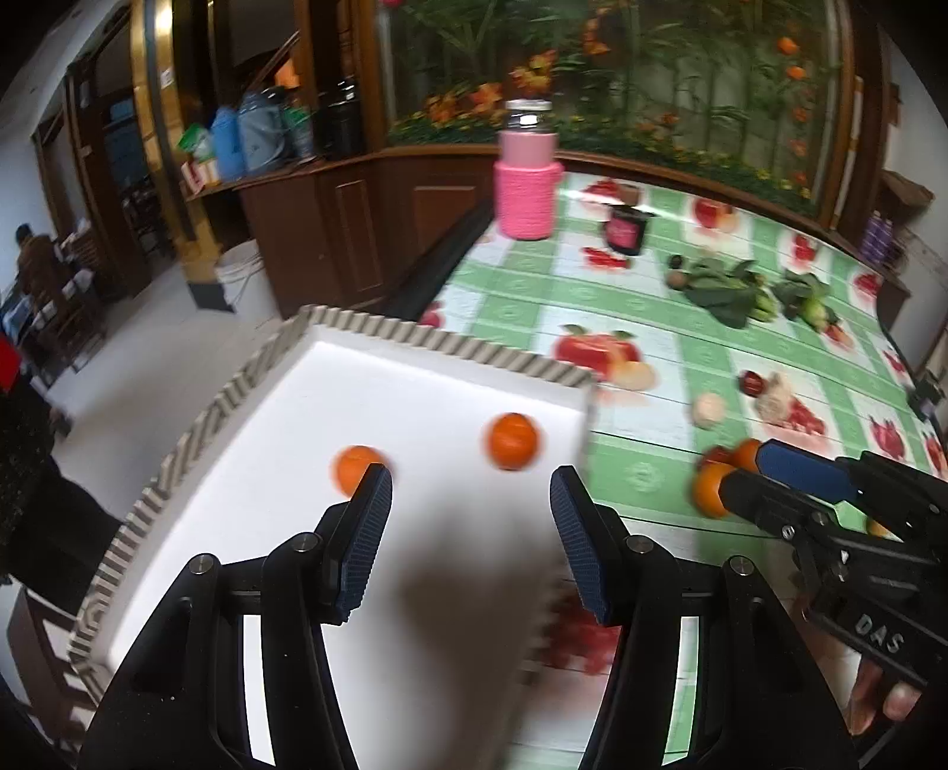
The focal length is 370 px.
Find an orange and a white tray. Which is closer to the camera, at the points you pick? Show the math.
Orange: at (511, 437), depth: about 19.9 cm
White tray: at (426, 661), depth: about 13.6 cm
Compare the depths: 13.6 < 19.9
Answer: white tray
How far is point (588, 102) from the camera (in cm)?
92.5
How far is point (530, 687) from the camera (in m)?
0.132
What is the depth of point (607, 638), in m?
0.146
